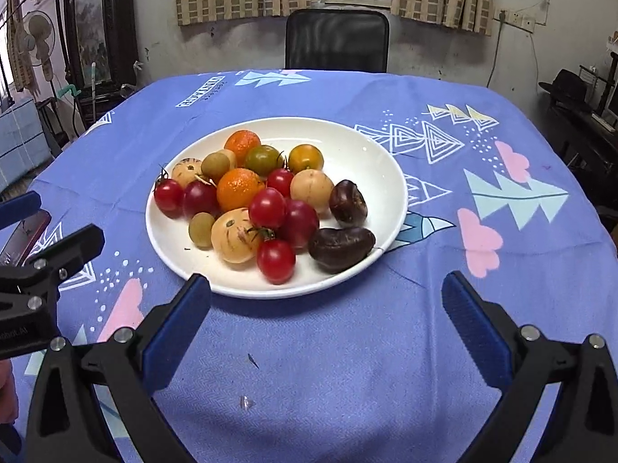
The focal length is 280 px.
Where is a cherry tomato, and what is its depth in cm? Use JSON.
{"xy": [274, 258], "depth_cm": 19.5}
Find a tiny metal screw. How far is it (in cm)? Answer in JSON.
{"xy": [528, 332], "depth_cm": 6.0}
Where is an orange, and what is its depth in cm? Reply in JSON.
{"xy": [239, 185], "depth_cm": 23.2}
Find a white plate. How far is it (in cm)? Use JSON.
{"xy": [354, 158], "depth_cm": 31.9}
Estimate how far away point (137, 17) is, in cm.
108.4
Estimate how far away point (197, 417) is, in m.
0.12
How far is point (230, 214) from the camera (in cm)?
21.2
